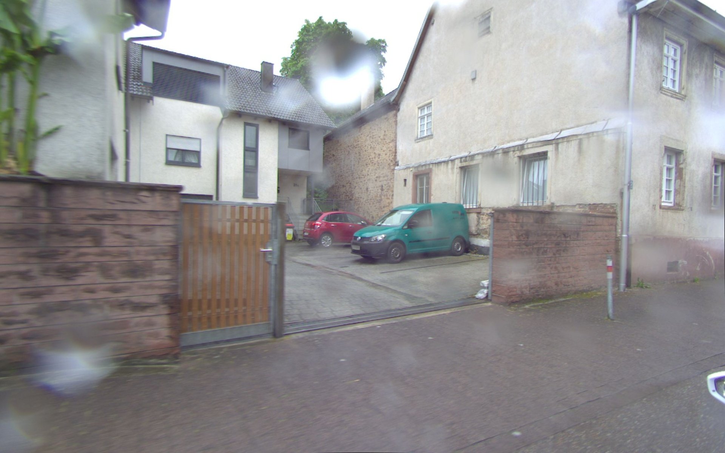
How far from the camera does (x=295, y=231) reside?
18.8m

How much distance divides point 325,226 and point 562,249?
386 inches

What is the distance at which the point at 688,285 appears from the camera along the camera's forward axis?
9279mm

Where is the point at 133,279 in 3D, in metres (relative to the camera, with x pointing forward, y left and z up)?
(3.43, 2.14, -0.45)

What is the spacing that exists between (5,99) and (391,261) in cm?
877

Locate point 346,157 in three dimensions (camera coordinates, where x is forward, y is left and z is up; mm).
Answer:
(22690, 1142, 4215)

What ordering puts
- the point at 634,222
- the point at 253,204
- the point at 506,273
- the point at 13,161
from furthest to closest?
the point at 253,204
the point at 634,222
the point at 506,273
the point at 13,161

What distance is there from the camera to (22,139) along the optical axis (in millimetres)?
3962

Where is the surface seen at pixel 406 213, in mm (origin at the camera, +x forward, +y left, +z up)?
(11915, -1315, 473)

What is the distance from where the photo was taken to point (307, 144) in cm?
1958

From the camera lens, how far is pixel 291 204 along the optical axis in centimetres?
2151

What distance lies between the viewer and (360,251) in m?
11.4

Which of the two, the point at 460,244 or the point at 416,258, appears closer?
the point at 416,258

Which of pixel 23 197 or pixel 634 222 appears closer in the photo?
pixel 23 197

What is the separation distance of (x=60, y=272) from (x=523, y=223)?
265 inches

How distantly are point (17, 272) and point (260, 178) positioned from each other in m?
15.6

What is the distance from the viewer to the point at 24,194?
10.0ft

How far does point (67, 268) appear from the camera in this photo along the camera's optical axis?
321 centimetres

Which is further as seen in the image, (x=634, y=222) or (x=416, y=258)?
(x=416, y=258)

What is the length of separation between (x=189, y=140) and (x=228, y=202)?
10.6ft

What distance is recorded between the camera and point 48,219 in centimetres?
312

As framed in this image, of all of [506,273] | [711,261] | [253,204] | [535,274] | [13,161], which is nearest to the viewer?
[13,161]

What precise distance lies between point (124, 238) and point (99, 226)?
0.71ft
